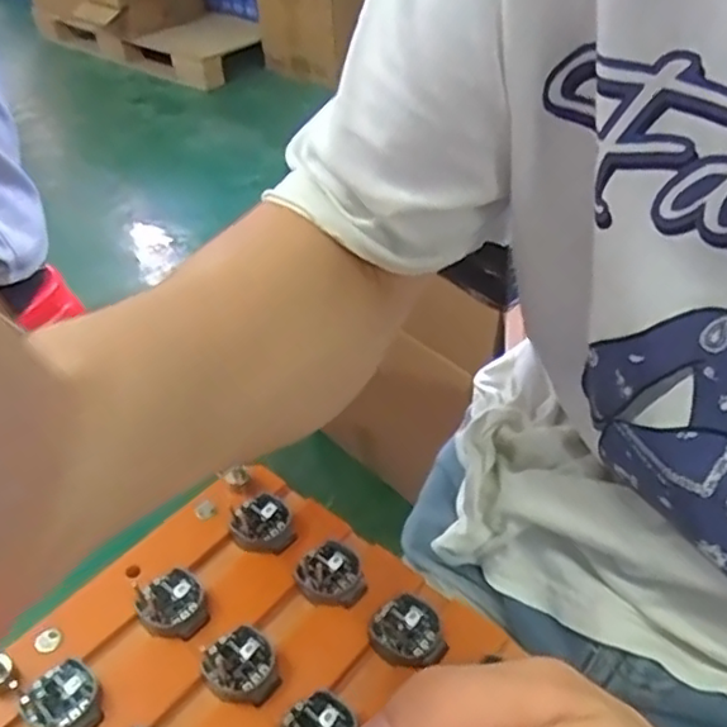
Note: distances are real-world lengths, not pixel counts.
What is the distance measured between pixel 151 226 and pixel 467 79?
6.339 ft

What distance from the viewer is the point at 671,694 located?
1.169 feet

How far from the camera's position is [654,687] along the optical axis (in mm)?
360

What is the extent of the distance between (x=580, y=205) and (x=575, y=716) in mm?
187

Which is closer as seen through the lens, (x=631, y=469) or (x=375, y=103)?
(x=375, y=103)

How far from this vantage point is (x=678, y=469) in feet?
0.981

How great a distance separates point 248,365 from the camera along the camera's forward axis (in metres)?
0.213

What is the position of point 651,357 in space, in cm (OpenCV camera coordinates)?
(11.0, -0.2, 27.9)

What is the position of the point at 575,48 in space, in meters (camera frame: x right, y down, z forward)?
(0.074, -0.110, 0.256)

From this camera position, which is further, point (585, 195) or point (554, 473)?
point (554, 473)

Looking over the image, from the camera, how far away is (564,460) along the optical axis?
0.409m

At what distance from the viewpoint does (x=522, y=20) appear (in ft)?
0.807

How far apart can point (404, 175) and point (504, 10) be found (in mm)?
65

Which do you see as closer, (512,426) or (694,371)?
(694,371)

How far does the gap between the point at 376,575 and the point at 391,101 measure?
7.42 inches

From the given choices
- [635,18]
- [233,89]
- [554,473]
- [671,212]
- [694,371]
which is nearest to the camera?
[635,18]

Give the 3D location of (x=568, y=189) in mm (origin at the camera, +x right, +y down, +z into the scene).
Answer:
(80, -68, 287)

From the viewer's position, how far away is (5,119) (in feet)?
2.842

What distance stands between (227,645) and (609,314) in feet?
0.641

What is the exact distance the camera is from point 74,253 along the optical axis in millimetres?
1766

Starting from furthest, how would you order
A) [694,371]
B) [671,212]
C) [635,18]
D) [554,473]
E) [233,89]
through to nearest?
1. [233,89]
2. [554,473]
3. [694,371]
4. [671,212]
5. [635,18]

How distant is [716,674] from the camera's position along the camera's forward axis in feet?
1.161

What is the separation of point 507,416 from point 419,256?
0.489 ft
